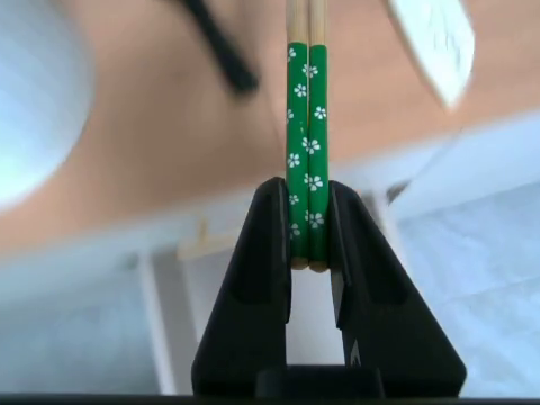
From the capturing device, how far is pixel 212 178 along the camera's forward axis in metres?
0.252

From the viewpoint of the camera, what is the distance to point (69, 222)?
0.828 ft

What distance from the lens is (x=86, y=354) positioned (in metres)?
1.008

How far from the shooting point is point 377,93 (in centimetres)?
25.3

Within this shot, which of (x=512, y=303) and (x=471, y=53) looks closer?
(x=471, y=53)

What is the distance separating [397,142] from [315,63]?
12.1 cm

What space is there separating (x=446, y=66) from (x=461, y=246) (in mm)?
824

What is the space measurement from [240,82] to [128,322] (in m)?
0.937

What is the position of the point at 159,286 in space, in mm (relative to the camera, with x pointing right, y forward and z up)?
(-153, 510, -116)

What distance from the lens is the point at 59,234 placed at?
0.823 feet

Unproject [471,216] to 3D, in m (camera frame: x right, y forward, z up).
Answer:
(0.536, 0.957, -0.037)

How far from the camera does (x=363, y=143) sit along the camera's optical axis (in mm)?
246

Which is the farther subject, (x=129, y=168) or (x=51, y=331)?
(x=51, y=331)

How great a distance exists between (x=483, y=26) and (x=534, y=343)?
0.949 metres

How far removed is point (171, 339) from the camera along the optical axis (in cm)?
50.5

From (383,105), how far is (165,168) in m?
0.156

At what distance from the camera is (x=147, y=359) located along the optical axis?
98.3cm

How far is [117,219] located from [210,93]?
110mm

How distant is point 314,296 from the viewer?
0.621m

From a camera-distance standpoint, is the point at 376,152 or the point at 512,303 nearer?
the point at 376,152

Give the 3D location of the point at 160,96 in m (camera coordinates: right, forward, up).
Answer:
(-0.080, 0.269, 0.078)
